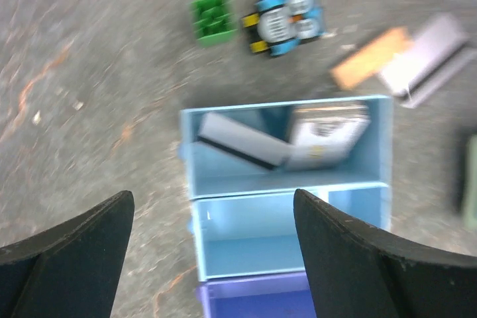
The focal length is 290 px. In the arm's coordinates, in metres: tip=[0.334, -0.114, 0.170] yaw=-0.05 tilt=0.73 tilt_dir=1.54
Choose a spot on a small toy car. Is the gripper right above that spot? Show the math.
Small toy car: at (285, 24)
Spot straight below the gripper: (216, 154)
Error right in the image ≈ 0.066 m
Error up in the image ≈ 0.126 m
Image right, in the arm's axes = (cos(yaw), sin(yaw)) = (cos(-0.05), sin(-0.05)) = (0.999, -0.050)
Image up, in the arm's axes = (-sin(yaw), cos(yaw)) = (0.050, 0.999)
Move = error right × image right + error up × image up = 0.066 × (0.999, -0.050) + 0.126 × (0.050, 0.999) = (0.072, 0.123) m
New position = tip + move = (0.334, -0.114) + (0.072, 0.123) = (0.406, 0.009) m
Distance to move = √(0.072² + 0.123²) = 0.143 m
Lined up (within 0.02 m)? 0.143 ≥ 0.02, so no
